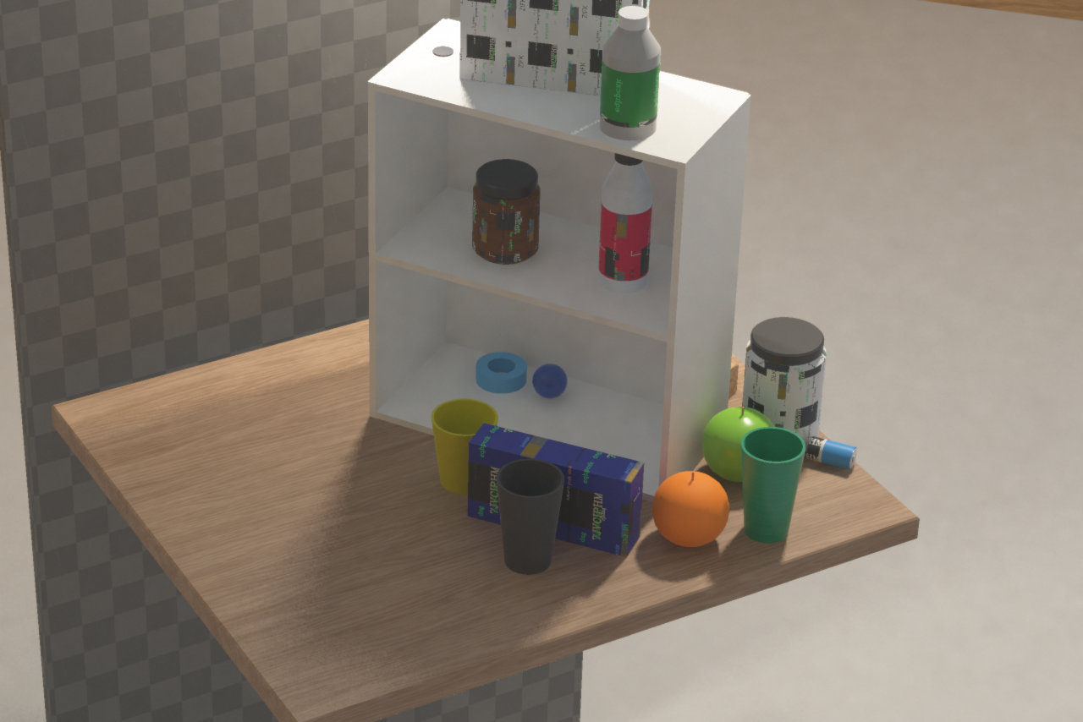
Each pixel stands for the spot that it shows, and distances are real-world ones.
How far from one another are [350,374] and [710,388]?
0.44 metres

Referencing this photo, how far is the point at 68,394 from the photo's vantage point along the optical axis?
11.297 feet

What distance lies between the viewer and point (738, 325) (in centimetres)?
514.4

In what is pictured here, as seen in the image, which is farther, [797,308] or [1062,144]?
[1062,144]

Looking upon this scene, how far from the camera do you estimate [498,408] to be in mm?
3373

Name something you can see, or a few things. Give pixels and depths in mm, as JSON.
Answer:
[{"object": "jar", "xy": [786, 374], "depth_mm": 3255}]

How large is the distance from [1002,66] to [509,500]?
3.16m

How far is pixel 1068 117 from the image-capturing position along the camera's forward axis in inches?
229.06

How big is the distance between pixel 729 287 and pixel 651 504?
0.817 ft

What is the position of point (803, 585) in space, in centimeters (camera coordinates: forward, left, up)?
(452.6, -39.5, -33.9)

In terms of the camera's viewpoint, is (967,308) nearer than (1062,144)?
Yes

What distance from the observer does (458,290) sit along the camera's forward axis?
3443 mm

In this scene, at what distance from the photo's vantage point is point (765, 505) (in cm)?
315.4

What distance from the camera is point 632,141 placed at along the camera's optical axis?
304.5cm

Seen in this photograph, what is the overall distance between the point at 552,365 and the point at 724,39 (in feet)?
9.15

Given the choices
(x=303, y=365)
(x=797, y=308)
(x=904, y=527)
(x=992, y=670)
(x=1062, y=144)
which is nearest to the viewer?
(x=904, y=527)

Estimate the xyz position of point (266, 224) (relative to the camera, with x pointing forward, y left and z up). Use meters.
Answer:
(3.468, 0.318, 0.158)

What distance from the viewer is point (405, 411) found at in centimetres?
336.3
